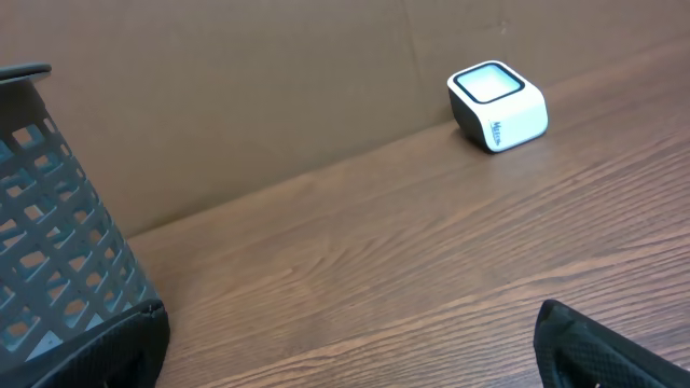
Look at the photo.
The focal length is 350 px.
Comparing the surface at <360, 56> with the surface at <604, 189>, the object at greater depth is the surface at <360, 56>.
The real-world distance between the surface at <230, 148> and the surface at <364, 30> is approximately 0.305 m.
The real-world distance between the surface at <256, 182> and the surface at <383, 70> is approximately 0.306 m.
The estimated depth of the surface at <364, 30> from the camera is 0.549 m.
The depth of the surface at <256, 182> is 0.661 m.
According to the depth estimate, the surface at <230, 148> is 0.627 m from the camera.
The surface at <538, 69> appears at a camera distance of 0.596 m.
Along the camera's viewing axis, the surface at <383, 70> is 0.580 m out.
